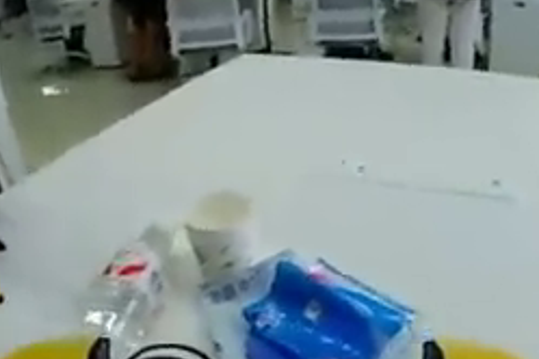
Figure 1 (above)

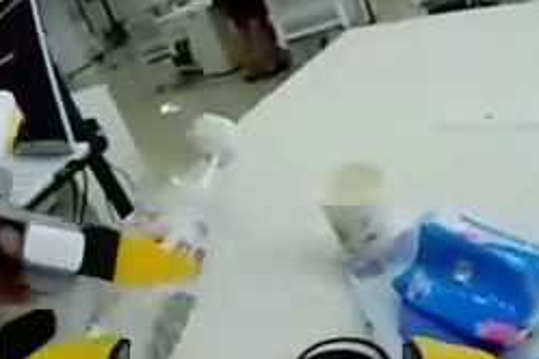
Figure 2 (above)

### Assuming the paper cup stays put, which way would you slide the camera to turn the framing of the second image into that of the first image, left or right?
right

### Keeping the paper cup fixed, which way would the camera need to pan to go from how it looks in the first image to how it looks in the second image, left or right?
left

